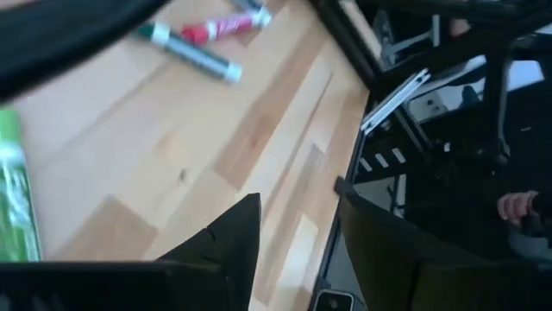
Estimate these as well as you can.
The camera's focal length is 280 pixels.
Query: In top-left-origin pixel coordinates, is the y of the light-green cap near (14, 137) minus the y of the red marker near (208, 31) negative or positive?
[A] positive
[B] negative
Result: [A] positive
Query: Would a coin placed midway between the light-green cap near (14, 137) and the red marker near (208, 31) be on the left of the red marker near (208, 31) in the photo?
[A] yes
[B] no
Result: [A] yes
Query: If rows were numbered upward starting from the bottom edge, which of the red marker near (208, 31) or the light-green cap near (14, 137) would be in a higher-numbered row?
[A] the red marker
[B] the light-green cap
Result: [A] the red marker
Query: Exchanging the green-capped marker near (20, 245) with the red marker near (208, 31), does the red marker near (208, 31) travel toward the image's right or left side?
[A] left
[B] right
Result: [A] left
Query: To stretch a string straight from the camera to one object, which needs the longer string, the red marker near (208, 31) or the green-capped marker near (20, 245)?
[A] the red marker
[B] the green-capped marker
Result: [A] the red marker
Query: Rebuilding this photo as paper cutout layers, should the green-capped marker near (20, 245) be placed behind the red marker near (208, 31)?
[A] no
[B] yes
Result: [A] no
